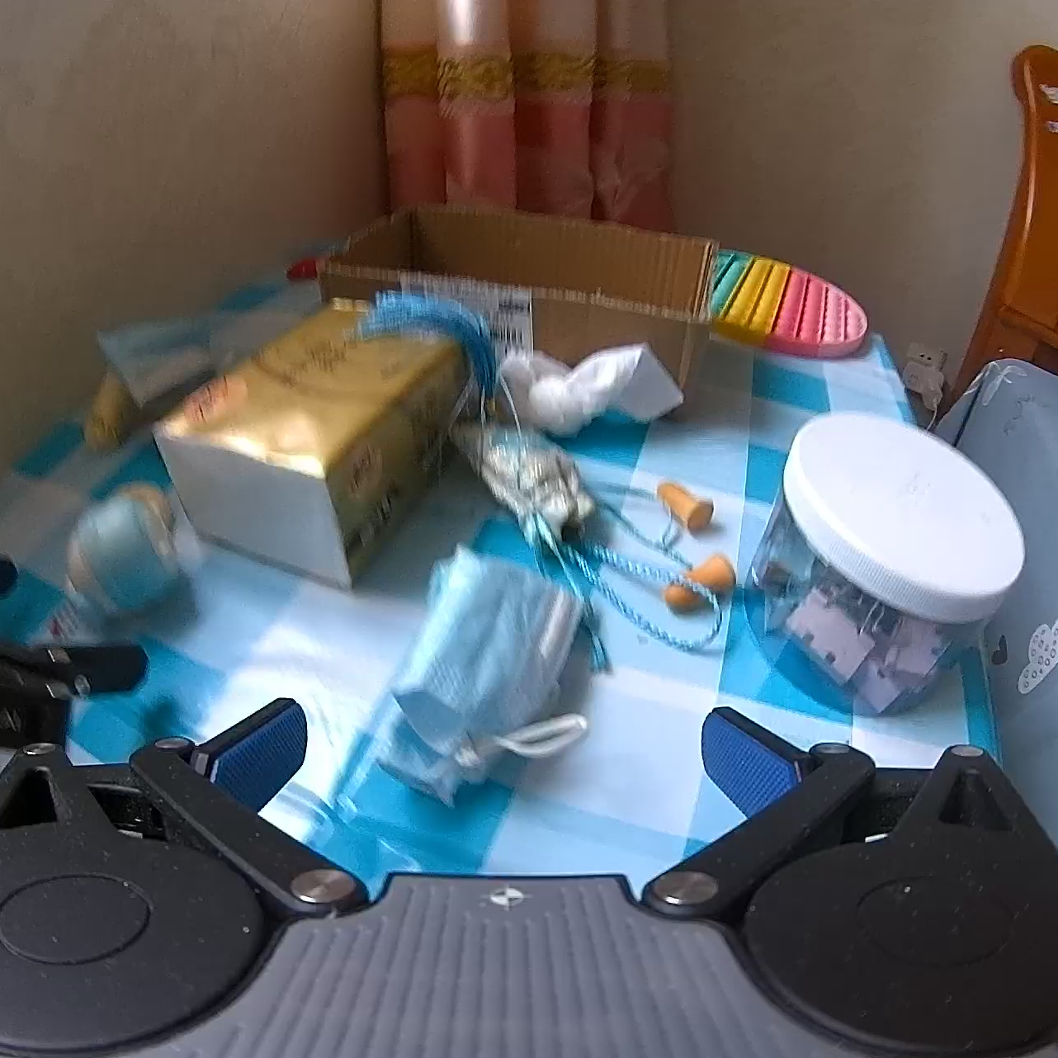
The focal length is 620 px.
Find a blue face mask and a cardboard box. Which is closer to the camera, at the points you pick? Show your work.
Blue face mask: pixel (479, 676), depth: about 17.1 cm
Cardboard box: pixel (295, 455), depth: about 20.3 cm
Comparison: 17.1 < 20.3
Closer to the camera: blue face mask
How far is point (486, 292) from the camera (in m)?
0.30
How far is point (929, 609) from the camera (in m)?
0.15
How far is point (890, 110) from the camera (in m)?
0.68
